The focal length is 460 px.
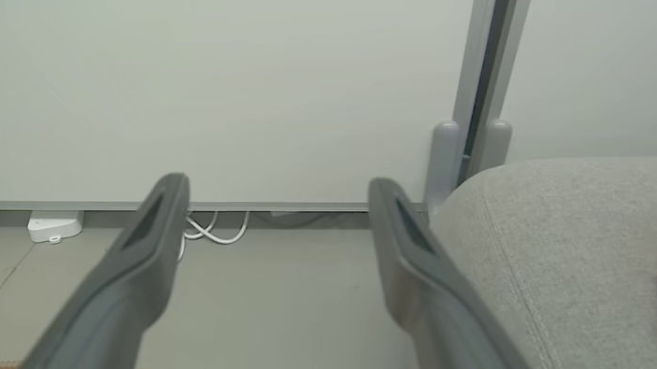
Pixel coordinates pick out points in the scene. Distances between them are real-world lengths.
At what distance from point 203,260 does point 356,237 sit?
282mm

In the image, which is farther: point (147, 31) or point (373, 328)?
point (373, 328)

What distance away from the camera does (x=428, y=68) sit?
2.216 ft

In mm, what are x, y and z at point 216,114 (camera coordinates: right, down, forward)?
(-178, -111, 703)

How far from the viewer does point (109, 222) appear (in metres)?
0.865

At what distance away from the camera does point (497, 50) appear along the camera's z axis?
2.193 ft

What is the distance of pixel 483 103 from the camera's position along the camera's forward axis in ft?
2.387

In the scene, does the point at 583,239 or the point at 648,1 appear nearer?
the point at 583,239

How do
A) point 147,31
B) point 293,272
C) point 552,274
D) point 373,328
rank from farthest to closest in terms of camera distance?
point 293,272 → point 373,328 → point 147,31 → point 552,274

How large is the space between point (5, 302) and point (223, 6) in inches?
23.39

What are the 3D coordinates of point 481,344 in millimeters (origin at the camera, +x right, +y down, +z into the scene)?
(22, 23, 70)

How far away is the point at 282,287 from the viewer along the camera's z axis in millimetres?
759

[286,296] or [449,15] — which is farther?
[286,296]

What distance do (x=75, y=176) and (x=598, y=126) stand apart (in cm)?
86.8

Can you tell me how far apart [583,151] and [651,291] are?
0.531 m

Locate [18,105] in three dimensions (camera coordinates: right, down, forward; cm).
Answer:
(-49.9, -12.7, 67.7)

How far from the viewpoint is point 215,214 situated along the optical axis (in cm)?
88.4

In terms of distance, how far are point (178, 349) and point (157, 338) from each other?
0.039m

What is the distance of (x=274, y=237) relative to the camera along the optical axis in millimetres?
850

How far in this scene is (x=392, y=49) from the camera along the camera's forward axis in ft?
2.148

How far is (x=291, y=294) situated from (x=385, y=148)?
283mm

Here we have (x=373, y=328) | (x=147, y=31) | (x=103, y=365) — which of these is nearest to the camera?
(x=103, y=365)

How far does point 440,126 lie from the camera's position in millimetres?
730
